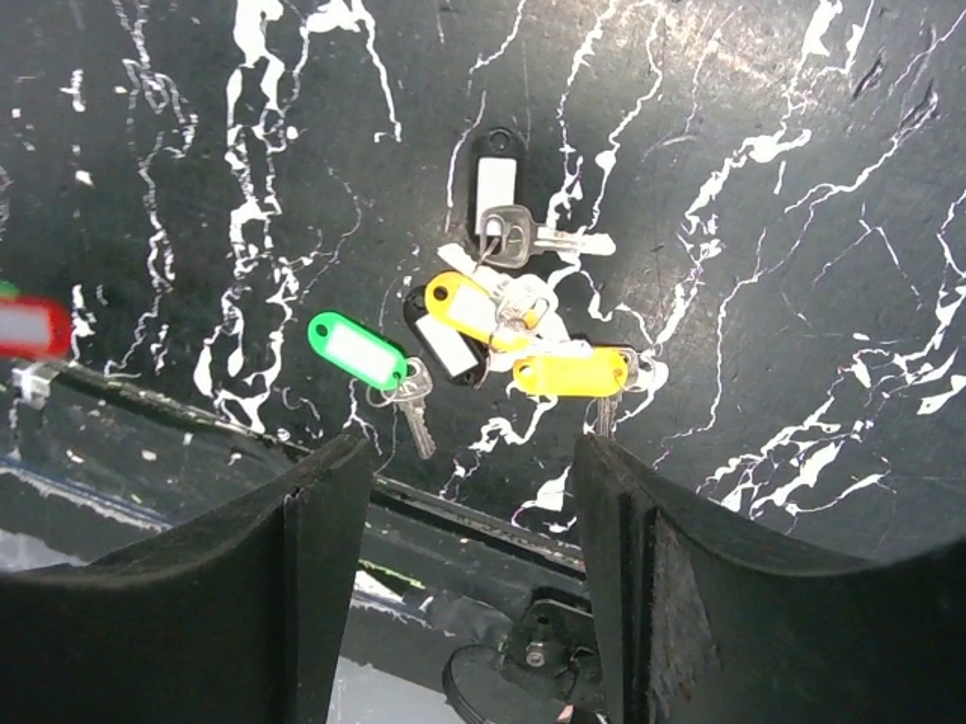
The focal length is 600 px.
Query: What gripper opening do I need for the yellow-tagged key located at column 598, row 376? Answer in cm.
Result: about 1.7 cm
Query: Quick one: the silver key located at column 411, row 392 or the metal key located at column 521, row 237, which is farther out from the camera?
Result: the silver key
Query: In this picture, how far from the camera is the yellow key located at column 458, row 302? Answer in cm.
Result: about 24.7 cm
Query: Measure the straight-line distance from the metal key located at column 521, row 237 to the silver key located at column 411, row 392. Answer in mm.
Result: about 88 mm
